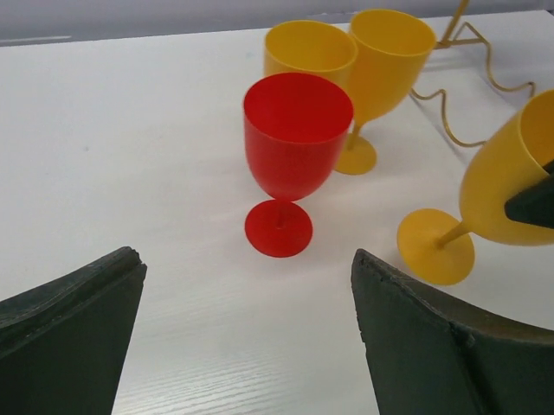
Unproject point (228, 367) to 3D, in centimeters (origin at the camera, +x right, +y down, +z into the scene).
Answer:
(-4.2, 14.0, 32.2)

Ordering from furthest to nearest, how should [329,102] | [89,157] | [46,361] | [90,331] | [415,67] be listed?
[89,157] > [415,67] > [329,102] > [90,331] > [46,361]

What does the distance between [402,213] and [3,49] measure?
622 mm

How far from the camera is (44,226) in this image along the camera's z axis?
381 millimetres

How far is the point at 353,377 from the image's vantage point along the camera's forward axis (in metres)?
0.33

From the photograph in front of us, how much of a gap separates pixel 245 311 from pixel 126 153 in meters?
0.25

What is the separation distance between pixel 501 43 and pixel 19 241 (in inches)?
32.60

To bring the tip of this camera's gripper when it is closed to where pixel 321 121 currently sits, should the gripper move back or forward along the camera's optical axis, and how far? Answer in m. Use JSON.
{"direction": "forward", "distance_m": 0.167}

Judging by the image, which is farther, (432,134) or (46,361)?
(432,134)

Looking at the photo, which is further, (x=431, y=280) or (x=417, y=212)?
(x=417, y=212)

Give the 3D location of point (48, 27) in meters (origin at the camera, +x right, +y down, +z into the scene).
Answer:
(-0.366, -0.290, 0.581)

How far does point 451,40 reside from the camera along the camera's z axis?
2.282 feet

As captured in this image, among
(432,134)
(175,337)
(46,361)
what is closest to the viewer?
(46,361)

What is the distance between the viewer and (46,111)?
0.48 meters

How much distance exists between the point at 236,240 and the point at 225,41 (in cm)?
38.6

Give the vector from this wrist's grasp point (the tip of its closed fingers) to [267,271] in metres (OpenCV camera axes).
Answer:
(0.003, 0.046, 0.232)

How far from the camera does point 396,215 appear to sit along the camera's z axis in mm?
443

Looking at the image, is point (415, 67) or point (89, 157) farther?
point (89, 157)

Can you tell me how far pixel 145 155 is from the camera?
454 millimetres

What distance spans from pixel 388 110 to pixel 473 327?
359mm

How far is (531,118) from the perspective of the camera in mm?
235

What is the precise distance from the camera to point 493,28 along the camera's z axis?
0.74 metres

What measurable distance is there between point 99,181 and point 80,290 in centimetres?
36.4

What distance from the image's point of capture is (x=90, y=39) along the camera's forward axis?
61.5 cm

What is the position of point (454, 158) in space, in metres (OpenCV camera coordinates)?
(0.234, -0.065, 0.510)

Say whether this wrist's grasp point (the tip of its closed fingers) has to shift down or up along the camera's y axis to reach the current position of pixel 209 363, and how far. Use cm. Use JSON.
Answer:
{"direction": "down", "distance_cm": 11.8}

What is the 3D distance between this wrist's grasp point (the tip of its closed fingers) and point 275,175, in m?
0.15
